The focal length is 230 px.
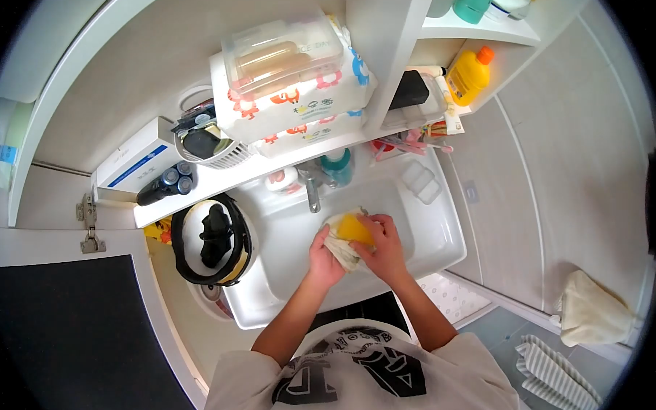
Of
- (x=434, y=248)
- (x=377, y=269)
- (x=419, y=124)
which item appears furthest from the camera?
(x=434, y=248)

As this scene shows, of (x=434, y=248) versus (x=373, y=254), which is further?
(x=434, y=248)

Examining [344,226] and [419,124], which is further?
[344,226]

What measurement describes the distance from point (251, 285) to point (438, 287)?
52.98 inches

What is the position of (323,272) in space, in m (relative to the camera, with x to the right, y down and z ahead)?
(-0.008, 0.144, 0.463)

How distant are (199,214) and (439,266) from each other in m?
0.77

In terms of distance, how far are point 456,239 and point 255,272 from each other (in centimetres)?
66.9

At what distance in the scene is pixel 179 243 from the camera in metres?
0.50

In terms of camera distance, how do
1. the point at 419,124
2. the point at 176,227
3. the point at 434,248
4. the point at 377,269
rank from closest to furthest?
1. the point at 419,124
2. the point at 377,269
3. the point at 176,227
4. the point at 434,248

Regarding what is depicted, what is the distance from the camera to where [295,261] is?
2.421ft

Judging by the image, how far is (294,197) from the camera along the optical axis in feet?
2.33

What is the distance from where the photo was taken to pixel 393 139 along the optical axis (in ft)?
1.81

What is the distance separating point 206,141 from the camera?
289 mm

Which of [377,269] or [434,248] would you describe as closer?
[377,269]

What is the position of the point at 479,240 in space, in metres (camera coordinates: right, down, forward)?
(0.468, 0.110, 0.574)

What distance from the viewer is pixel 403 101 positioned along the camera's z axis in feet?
0.99

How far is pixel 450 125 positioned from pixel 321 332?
57.0cm

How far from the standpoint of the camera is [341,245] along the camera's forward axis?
47.8cm

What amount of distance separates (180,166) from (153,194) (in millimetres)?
91

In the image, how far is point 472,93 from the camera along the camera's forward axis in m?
0.29

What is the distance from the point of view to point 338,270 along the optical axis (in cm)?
48.0

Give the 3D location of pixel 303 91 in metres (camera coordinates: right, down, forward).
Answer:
(-0.021, -0.101, 0.183)

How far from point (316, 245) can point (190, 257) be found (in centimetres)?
36.5
